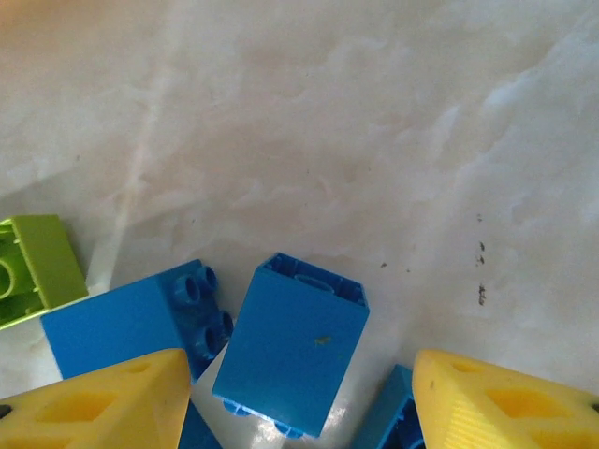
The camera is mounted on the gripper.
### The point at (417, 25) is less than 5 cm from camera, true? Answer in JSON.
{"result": false}

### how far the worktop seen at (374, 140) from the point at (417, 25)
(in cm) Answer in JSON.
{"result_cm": 3.9}

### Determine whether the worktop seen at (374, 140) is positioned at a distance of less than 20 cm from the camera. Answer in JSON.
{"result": true}

